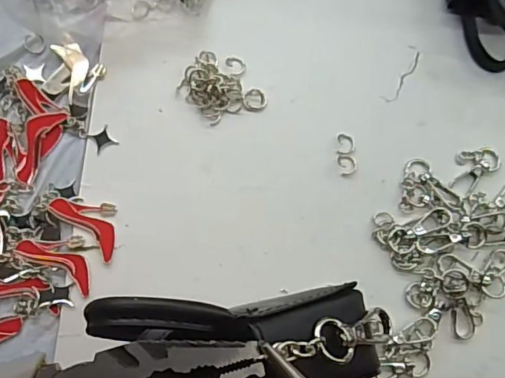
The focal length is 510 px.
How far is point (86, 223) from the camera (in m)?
0.283
